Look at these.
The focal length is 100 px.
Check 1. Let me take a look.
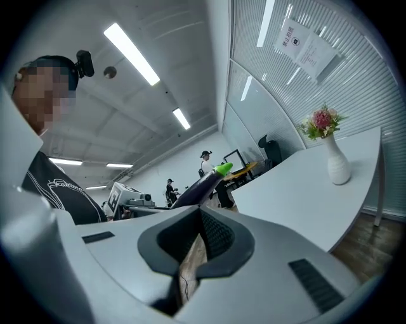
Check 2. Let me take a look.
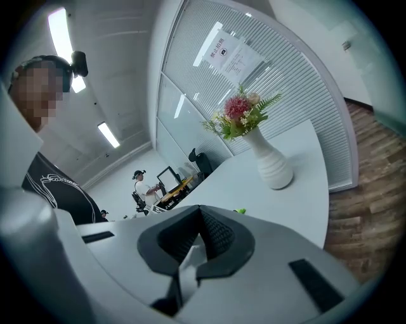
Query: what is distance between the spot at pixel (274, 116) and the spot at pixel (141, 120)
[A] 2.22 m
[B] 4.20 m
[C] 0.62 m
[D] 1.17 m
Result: [B] 4.20 m
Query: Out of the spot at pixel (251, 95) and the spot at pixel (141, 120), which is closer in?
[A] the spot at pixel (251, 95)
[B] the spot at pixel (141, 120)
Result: [A] the spot at pixel (251, 95)
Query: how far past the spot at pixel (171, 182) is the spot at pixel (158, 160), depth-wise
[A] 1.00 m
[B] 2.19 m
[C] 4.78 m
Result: [B] 2.19 m
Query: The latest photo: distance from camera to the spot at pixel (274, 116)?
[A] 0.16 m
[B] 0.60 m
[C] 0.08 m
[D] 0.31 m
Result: [B] 0.60 m
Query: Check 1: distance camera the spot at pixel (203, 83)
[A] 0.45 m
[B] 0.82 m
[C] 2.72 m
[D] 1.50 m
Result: [C] 2.72 m
